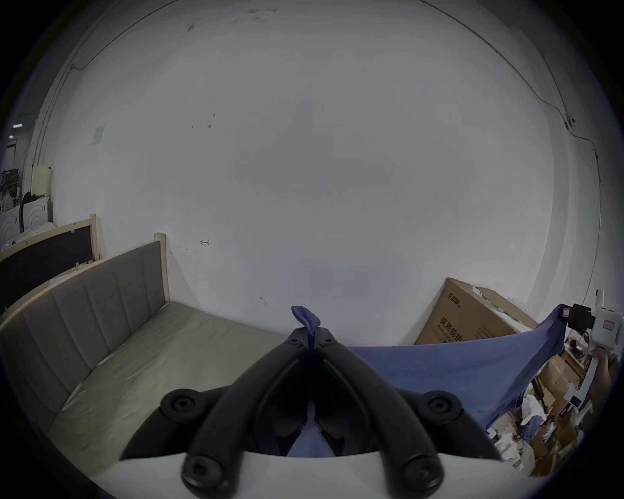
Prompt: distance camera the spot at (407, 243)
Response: 0.773 metres

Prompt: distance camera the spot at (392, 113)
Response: 0.620 metres

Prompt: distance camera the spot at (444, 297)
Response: 0.813 metres

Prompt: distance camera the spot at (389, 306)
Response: 0.862 metres

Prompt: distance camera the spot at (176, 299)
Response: 0.866 metres

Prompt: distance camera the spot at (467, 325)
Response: 0.598 metres

